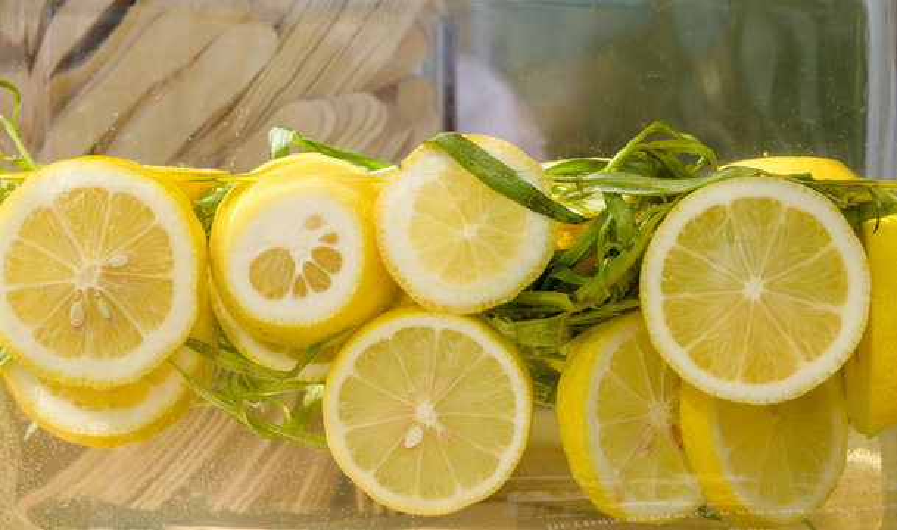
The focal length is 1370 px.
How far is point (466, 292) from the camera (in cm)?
36.1
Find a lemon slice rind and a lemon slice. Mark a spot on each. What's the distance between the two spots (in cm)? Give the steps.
Lemon slice rind: at (846, 309), depth ≈ 35.9 cm
Lemon slice: at (754, 289), depth ≈ 35.8 cm
Offset in the image plane ≈ 2.5 cm
Depth offset = 35.9 - 35.8 = 0.1 cm
Distance = sqrt(offset in the image plane^2 + depth offset^2) = sqrt(2.5^2 + 0.1^2) = 2.5 cm
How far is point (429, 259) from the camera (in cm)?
36.1
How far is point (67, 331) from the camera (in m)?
0.370
